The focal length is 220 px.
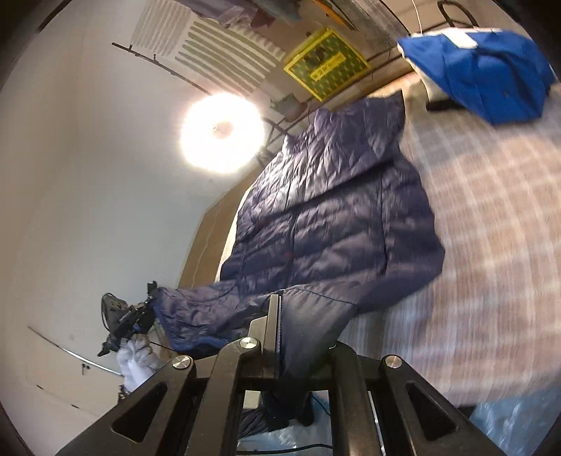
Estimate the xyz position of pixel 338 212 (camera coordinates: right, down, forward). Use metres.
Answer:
(0.088, -0.044, 0.324)

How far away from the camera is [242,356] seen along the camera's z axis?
0.074 m

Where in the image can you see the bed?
[491,246]

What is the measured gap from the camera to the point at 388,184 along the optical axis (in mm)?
262

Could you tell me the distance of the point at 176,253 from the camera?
259.4cm

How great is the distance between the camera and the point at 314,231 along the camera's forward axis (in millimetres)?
355

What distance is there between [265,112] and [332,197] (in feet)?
3.562

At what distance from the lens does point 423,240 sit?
19.8 cm

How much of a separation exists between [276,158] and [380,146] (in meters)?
0.452

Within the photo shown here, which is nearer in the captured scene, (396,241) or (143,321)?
(396,241)

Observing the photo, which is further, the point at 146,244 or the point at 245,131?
the point at 146,244

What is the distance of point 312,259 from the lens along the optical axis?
0.327 metres

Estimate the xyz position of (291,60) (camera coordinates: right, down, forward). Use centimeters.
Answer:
(5.2, -87.2, 77.3)

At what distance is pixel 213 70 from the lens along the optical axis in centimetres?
89.8

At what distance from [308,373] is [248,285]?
393 mm

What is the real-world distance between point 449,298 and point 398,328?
0.067m

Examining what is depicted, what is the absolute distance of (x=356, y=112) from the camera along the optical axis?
0.407m

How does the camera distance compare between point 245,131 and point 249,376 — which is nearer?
point 249,376
